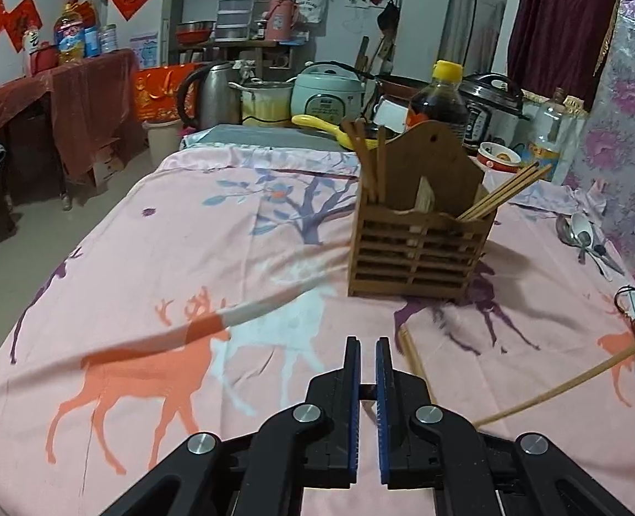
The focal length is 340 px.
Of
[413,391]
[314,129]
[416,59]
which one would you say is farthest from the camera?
[416,59]

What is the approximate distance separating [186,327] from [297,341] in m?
0.114

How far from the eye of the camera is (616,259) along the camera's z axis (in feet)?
1.624

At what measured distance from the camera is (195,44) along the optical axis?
5.753 feet

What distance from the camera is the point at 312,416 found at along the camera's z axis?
0.256 ft

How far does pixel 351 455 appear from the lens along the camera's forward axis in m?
0.068

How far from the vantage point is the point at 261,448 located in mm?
67

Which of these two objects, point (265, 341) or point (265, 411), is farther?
point (265, 341)

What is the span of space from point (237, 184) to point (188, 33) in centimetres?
177.3

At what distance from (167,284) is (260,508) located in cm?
37.2

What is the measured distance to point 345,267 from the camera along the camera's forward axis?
42.9 cm

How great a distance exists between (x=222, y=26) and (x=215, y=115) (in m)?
1.339

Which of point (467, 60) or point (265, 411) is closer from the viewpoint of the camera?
point (265, 411)

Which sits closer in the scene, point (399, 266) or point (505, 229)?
point (399, 266)

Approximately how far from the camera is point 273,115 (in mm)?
942

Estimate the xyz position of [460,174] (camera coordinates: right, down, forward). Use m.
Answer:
(0.161, -0.097, 0.355)

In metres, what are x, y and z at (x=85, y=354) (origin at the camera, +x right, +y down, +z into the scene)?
(-0.240, 0.094, 0.275)

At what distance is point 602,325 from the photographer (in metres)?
0.348

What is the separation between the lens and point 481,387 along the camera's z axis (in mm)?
290

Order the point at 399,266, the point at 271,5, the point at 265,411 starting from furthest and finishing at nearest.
1. the point at 271,5
2. the point at 399,266
3. the point at 265,411

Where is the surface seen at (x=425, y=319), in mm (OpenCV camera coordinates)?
(120, 69, 361)

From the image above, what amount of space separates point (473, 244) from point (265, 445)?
336 mm

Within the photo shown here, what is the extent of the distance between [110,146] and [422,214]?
2066 mm
